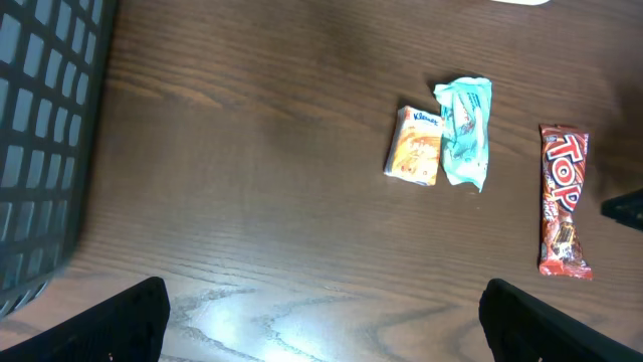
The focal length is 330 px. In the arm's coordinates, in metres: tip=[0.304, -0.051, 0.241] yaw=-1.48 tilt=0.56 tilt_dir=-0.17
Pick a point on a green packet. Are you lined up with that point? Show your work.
Green packet: at (463, 97)
Where the gripper would land: (284, 233)
Offset right in the image ~ 0.179 m
Offset up in the image ~ 0.142 m
Image right, in the arm's axes = (cos(yaw), sin(yaw)) = (cos(-1.48), sin(-1.48)) = (0.091, -0.996)
Image up, in the arm's axes = (-sin(yaw), cos(yaw)) = (0.996, 0.091)
Move = offset right * image right + offset up * image up = 0.179 * (0.091, -0.996) + 0.142 * (0.996, 0.091) = (0.158, -0.165) m
Goal = tip + move = (0.304, -0.051) + (0.158, -0.165) = (0.462, -0.216) m
Distance to move = sqrt(0.158**2 + (-0.165)**2) = 0.228 m
Lined up (within 0.02 m)? 0.228 >= 0.02, so no
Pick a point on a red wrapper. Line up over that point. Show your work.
Red wrapper: at (564, 139)
Where the gripper would land: (284, 233)
Offset right in the image ~ 0.319 m
Offset up in the image ~ 0.109 m
Image right, in the arm's axes = (cos(yaw), sin(yaw)) = (cos(-1.48), sin(-1.48)) = (0.091, -0.996)
Image up, in the arm's axes = (-sin(yaw), cos(yaw)) = (0.996, 0.091)
Move = offset right * image right + offset up * image up = 0.319 * (0.091, -0.996) + 0.109 * (0.996, 0.091) = (0.138, -0.308) m
Goal = tip + move = (0.304, -0.051) + (0.138, -0.308) = (0.442, -0.359) m
Distance to move = sqrt(0.138**2 + (-0.308)**2) = 0.338 m
Lined up before moving (within 0.02 m)? 0.338 >= 0.02, so no
